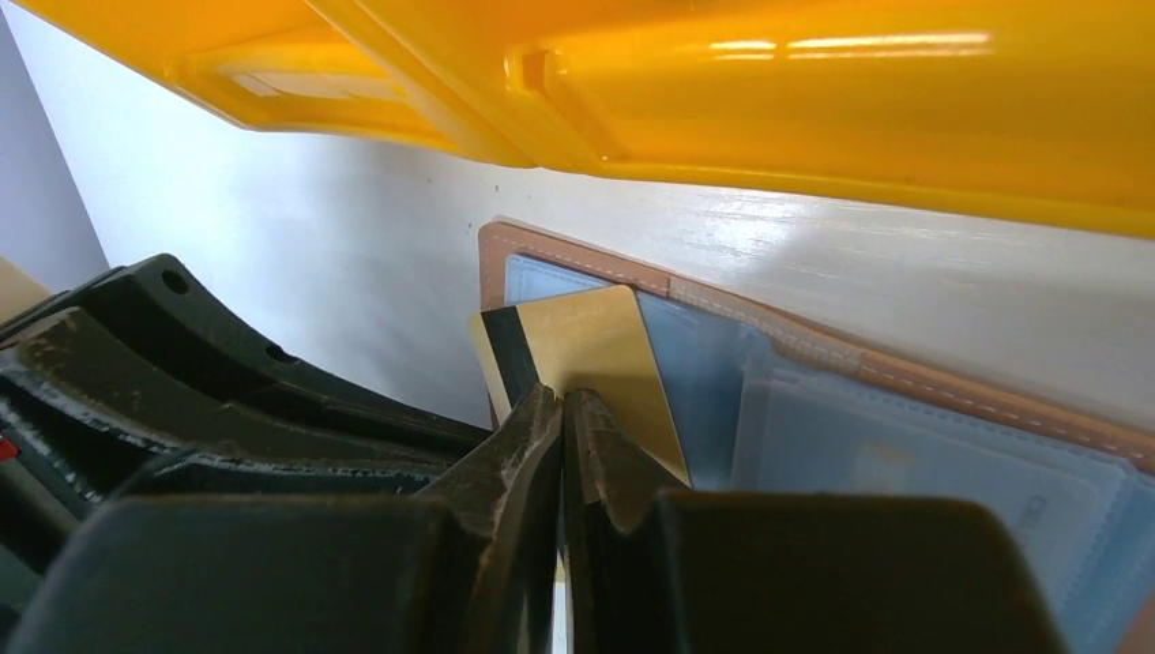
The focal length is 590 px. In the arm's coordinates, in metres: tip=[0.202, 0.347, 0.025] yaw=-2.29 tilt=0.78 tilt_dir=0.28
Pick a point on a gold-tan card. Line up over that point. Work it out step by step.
Gold-tan card: pixel (601, 342)
Spot straight below the gripper: (566, 394)
Gap right in the picture ≈ 0.007 m
Gap up in the picture ≈ 0.015 m
Picture right, in the arm's axes = (cos(yaw), sin(yaw)) = (cos(-2.29), sin(-2.29)) = (-0.659, -0.752)
Picture up, in the arm's axes = (-sin(yaw), cos(yaw)) = (0.752, -0.659)
Move = gap right × picture right + gap up × picture up = 0.007 × (-0.659, -0.752) + 0.015 × (0.752, -0.659) = (0.007, -0.015) m
Goal = tip + move = (0.202, 0.347) + (0.007, -0.015) = (0.209, 0.332) m
Distance to move = √(0.007² + (-0.015)²) = 0.017 m
Lined up to begin with (within 0.02 m)? 0.017 < 0.02, so yes
